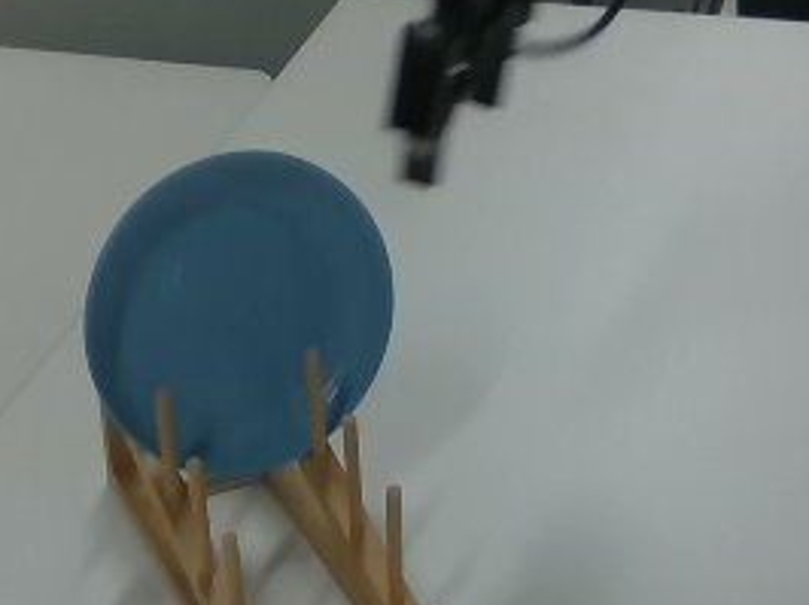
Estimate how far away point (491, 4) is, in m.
0.98
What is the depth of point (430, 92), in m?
0.95
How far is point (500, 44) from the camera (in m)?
1.05
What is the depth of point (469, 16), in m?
0.96
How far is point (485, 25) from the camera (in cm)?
97.4
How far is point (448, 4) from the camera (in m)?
0.95
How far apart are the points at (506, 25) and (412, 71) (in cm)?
9.4
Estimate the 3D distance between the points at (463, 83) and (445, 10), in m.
0.04
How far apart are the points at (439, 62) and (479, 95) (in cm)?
14.3
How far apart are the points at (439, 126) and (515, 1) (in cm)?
8.0
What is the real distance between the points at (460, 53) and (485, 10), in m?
0.03
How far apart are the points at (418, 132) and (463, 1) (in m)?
0.07
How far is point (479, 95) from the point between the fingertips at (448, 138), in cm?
4.4
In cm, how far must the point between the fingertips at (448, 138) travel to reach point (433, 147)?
5.7
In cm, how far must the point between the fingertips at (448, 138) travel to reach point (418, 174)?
5.8
